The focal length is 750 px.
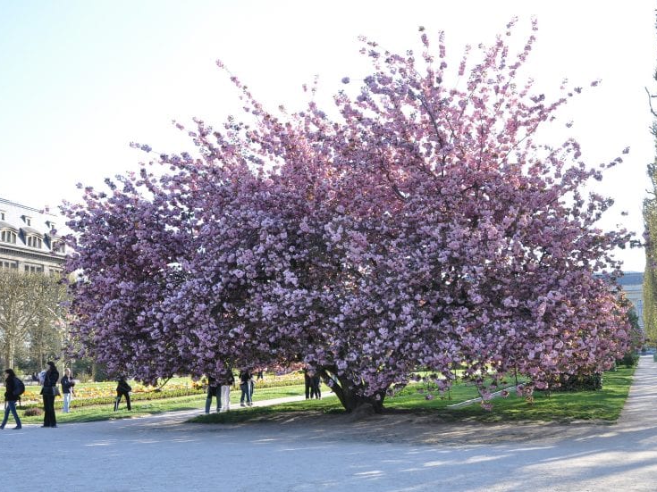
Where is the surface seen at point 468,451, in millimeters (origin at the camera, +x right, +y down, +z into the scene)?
(2644, 3874, 14201)

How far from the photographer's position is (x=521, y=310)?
732 inches

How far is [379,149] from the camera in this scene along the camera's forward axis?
777 inches

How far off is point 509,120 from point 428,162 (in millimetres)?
2476

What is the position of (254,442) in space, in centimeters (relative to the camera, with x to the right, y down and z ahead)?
(-167, 442, 1689)

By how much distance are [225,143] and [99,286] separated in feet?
18.2

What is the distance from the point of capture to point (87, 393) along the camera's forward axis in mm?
39216

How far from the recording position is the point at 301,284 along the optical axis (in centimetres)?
1993

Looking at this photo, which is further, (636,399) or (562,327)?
(636,399)

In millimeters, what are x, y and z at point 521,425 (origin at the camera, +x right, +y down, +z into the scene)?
(4750, 4421, 18553)

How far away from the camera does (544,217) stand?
760 inches

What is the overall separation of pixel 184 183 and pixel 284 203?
3661mm

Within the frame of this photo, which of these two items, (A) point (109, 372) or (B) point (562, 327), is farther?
(A) point (109, 372)

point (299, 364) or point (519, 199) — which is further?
point (299, 364)

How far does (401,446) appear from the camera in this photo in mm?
15387

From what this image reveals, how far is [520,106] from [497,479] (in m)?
12.2

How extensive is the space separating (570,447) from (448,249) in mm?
5490

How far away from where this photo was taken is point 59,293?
5868cm

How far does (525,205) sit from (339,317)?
5.52m

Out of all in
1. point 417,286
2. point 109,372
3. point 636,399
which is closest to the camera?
point 417,286

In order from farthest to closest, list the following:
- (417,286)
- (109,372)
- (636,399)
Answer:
(636,399)
(109,372)
(417,286)

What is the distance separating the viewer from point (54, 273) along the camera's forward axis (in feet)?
227

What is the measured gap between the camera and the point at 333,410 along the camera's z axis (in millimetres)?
23893
